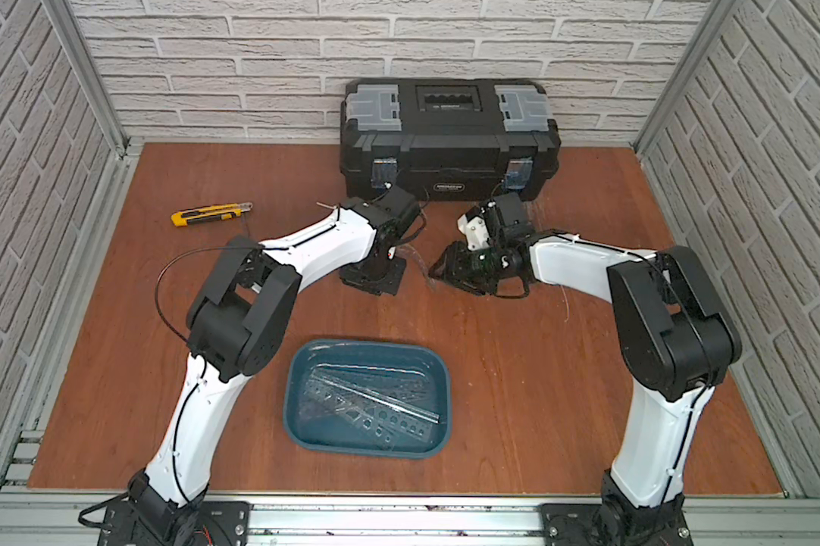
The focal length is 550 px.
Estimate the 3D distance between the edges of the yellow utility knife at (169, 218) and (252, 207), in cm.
16.2
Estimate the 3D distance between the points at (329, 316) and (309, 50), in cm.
52.1
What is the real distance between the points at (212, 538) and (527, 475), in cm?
45.4
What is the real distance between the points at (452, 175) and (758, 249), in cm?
51.7
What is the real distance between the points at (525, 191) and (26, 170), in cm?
90.1
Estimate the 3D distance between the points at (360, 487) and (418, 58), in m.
0.77
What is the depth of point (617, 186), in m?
1.17
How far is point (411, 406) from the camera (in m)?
0.86
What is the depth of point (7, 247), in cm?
86.9
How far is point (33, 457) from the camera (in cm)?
83.0
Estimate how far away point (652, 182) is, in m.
1.24
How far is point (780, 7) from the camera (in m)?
0.87
